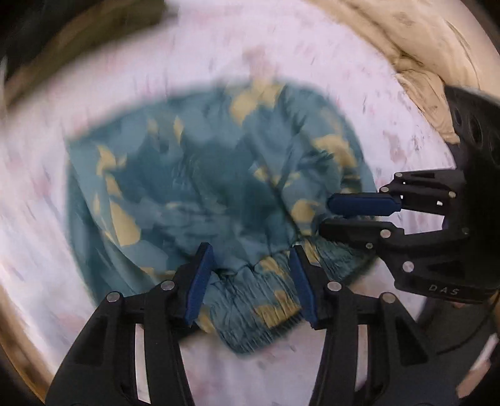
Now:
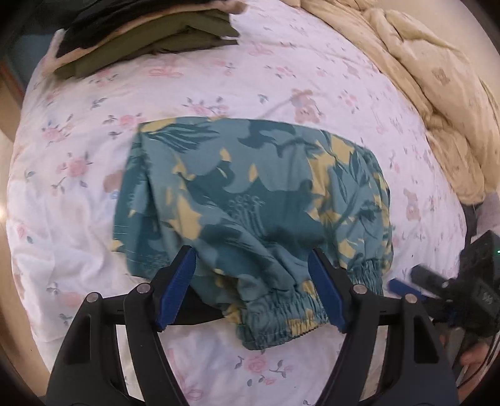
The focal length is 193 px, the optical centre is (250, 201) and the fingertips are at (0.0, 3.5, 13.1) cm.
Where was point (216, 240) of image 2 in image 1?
[158, 236]
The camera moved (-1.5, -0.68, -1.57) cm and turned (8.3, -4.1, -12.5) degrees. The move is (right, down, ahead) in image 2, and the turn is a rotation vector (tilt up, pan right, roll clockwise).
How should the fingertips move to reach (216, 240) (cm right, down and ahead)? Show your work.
Match in image 1: (158, 236)
Lens distortion: too large to triangulate
Depth by eye ~ 12.0 cm
Right of the camera = (x - centre x) * depth / focal length = (216 - 250) * 12.0 / 193 = -2.1 cm
Down from the camera = (y - centre y) * depth / focal length = (240 - 201) * 12.0 / 193 = 2.4 cm
Offset = (right, down, depth) - fingertips = (-2.1, 2.4, 12.0) - (0.0, 3.5, 13.1) = (-2.1, -1.1, -1.1) cm
Between the fingers? maybe
